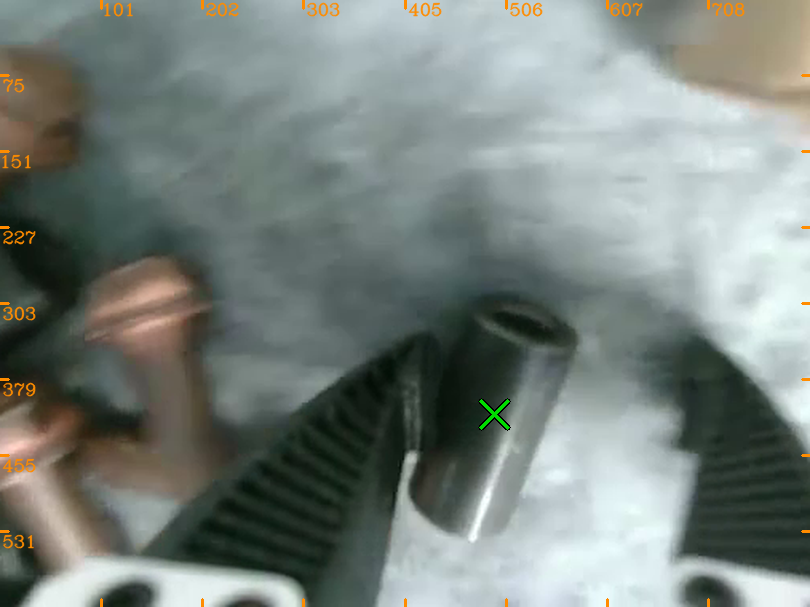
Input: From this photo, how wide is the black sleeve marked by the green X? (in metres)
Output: 0.017 m
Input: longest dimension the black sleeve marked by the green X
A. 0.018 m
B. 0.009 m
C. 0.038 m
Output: C
